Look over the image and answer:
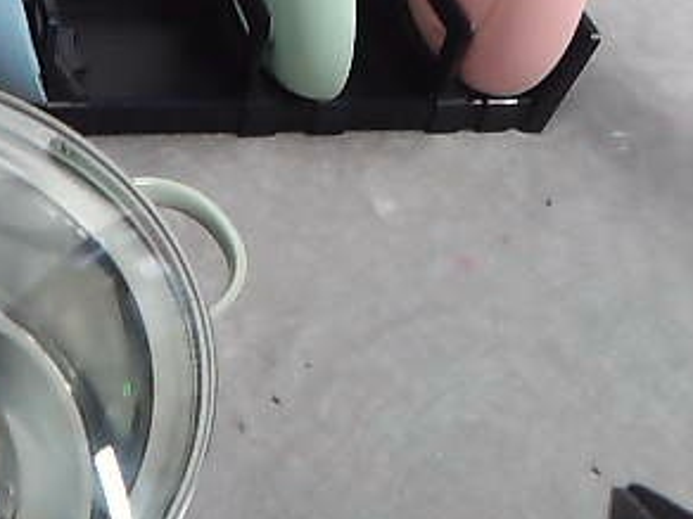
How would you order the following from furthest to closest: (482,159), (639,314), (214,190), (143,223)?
(482,159)
(639,314)
(214,190)
(143,223)

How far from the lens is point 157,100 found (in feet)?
1.99

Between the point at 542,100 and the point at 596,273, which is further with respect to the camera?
the point at 542,100

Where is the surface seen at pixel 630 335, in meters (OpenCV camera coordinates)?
(0.160, 0.043, 0.636)

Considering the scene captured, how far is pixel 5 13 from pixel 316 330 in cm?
22.0

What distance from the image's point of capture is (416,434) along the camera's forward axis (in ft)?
1.76

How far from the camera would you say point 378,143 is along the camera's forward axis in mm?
677

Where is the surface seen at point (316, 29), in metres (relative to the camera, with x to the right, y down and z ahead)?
(-0.016, -0.121, 0.567)

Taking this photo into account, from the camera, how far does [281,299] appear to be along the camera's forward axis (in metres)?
0.57

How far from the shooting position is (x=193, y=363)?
350 millimetres

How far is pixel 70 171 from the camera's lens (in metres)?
0.39

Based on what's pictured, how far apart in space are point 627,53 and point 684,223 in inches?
6.92

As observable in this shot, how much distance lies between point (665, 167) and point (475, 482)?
0.32 m

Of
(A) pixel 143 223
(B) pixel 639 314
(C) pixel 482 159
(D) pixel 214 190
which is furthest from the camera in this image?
(C) pixel 482 159

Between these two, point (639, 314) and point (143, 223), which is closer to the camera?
point (143, 223)

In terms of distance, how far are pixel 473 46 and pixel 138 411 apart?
37.6cm

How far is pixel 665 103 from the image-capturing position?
811 millimetres

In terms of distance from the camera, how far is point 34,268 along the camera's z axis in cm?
41.5

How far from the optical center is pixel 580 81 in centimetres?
79.2

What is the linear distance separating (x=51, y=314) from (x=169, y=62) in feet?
0.88

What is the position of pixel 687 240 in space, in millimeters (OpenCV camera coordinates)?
(214, -12, 712)

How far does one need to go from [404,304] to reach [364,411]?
0.261ft
